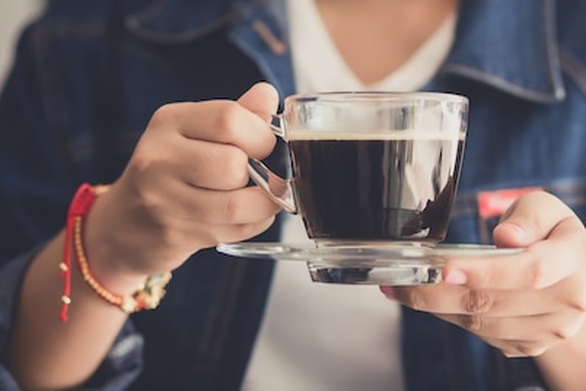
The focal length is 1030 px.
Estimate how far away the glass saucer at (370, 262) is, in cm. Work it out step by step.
Edges: (217, 250), (520, 252)
True span: about 18.0 cm
Apparent span = sqrt((520 - 217)^2 + (252 - 250)^2) = 303 px
Distance from the camera = focal length * true span / apparent span = 1030 * 18.0 / 303 = 61.2 cm
